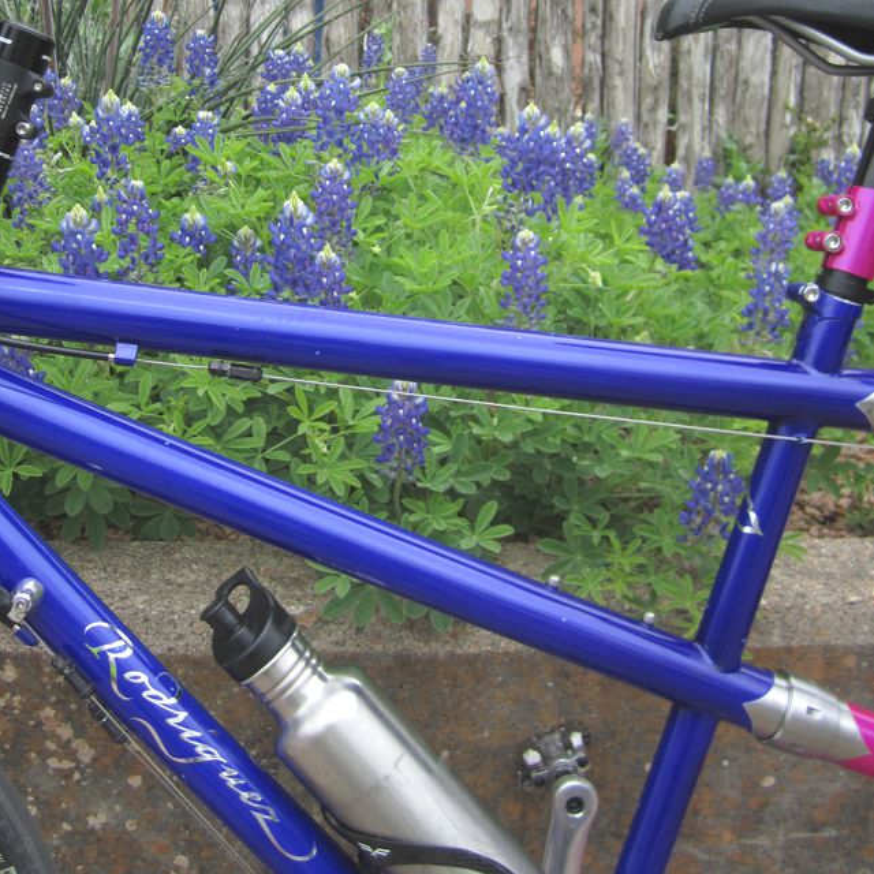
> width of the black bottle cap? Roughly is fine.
5 centimeters
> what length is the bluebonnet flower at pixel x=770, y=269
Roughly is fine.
10 centimeters
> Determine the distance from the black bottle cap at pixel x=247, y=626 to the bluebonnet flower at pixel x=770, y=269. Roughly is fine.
48 centimeters
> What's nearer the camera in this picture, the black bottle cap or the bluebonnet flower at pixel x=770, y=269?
The black bottle cap
